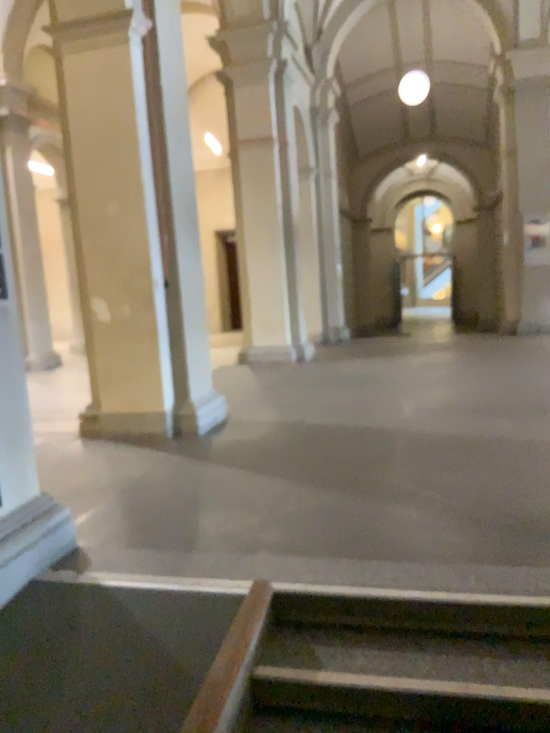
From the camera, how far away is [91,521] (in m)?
3.19

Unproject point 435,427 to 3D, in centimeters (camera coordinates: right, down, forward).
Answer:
(121, 51, 461)

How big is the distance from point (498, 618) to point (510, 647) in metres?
0.12

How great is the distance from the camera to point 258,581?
237 centimetres

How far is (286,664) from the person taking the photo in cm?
212

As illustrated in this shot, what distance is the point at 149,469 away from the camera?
13.3 feet

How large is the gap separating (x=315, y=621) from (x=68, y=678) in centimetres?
89

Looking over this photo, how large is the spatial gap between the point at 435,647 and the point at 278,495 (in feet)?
4.60

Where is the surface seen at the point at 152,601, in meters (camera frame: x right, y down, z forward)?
(-0.47, 0.93, 2.36)

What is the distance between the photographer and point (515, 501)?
3.07 metres

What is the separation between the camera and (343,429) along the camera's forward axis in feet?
15.6

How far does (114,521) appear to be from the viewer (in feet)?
10.4

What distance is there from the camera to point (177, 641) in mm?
2104

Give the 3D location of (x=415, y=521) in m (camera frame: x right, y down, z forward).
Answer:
(0.67, 0.77, 2.93)

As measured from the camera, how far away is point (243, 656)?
2020 millimetres

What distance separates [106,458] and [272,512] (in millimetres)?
1693

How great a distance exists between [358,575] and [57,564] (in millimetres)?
1305
